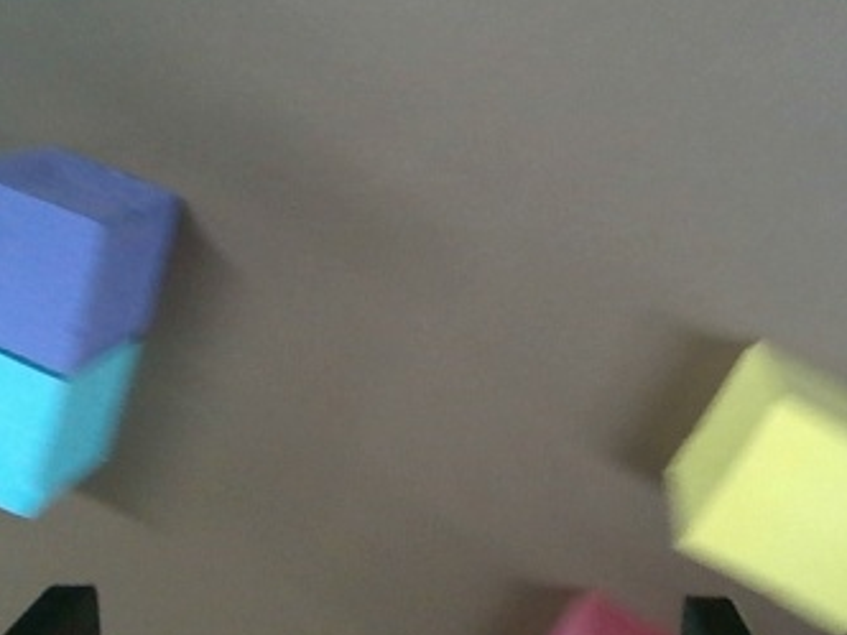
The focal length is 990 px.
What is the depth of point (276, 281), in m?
0.39
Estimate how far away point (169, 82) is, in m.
0.38
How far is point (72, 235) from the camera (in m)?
0.34
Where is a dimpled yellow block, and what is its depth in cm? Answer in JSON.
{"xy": [799, 490], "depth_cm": 31.3}
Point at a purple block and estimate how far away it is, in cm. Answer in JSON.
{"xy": [52, 243], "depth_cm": 33.8}
